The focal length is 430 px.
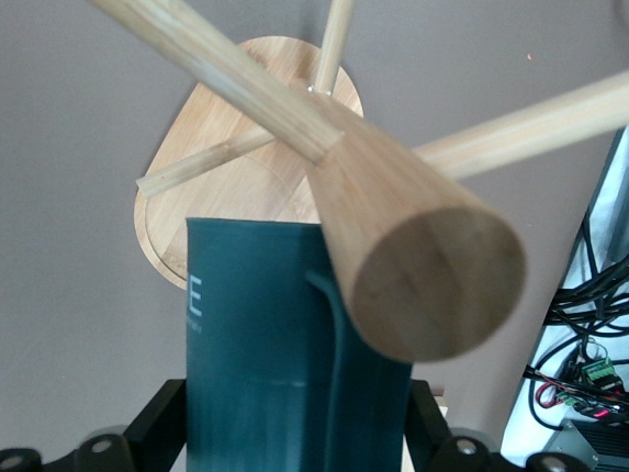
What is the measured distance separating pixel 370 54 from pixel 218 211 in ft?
0.544

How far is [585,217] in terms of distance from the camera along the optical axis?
39.3 cm

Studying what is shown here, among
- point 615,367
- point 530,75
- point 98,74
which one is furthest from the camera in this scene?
point 615,367

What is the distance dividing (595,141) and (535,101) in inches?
2.78

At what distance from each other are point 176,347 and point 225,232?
328mm

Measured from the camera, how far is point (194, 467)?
4.91 inches

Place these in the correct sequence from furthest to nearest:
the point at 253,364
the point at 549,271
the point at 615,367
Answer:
1. the point at 615,367
2. the point at 549,271
3. the point at 253,364

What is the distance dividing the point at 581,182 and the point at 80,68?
1.350 feet

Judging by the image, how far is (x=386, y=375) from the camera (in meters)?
0.098

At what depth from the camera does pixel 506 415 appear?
1.581 ft

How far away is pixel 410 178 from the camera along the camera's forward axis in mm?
62

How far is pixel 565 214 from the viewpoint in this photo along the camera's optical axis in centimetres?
38.3

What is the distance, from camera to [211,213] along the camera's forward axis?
1.121ft

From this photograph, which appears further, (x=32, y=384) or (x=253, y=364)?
(x=32, y=384)

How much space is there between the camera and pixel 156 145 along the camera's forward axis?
326mm

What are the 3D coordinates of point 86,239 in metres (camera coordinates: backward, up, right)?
(-0.349, -0.003, -0.186)

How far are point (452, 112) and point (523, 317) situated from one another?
0.226 metres

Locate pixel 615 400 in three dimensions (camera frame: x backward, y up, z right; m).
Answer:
(-0.431, -0.172, 0.316)

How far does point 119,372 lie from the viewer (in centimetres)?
40.3

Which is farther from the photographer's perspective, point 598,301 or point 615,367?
point 615,367

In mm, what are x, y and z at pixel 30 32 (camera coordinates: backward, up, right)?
(-290, 136, -189)

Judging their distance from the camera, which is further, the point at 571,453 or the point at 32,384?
the point at 571,453
